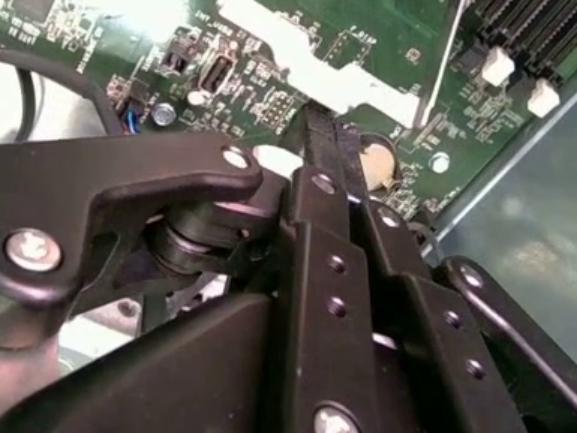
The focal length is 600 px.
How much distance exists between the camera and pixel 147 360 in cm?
6.9

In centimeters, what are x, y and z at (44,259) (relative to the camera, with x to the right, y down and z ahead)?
(-2.9, 0.5, 6.9)

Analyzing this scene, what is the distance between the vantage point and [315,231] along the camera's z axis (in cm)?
10.0

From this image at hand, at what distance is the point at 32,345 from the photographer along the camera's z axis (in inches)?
2.75

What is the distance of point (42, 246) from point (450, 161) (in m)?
0.176

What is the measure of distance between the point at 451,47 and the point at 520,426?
144 mm

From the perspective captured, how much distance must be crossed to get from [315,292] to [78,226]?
0.033 meters

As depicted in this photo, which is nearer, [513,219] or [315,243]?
[315,243]

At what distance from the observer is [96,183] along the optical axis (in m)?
0.086

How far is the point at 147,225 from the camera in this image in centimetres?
11.0

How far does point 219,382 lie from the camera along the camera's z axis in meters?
0.071

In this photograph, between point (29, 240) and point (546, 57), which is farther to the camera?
point (546, 57)

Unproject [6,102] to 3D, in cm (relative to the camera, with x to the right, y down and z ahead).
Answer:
(-10.2, -4.1, 21.0)

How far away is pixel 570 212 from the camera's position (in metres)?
0.184

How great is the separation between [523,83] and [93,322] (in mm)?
144

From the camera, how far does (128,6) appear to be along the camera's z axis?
0.180m

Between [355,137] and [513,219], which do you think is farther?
[513,219]

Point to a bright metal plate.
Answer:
(312, 59)
